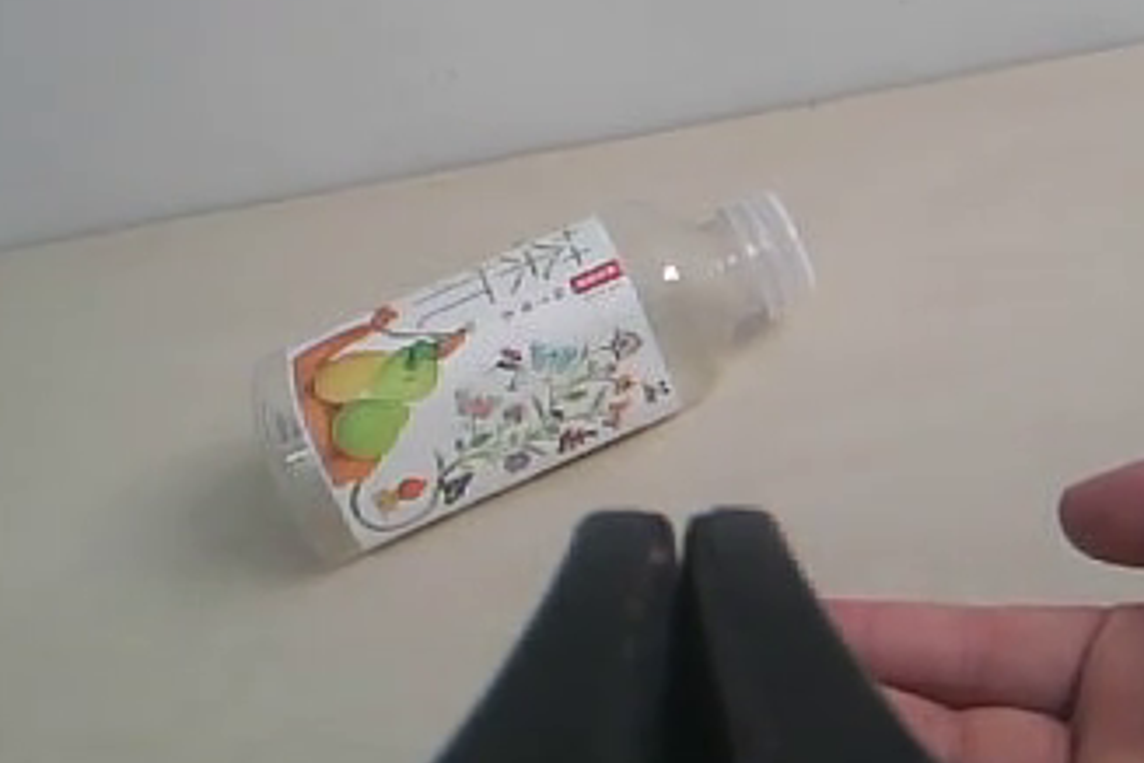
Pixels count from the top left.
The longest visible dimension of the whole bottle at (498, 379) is 16.7 cm.
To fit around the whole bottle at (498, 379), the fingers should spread 6.3 cm.
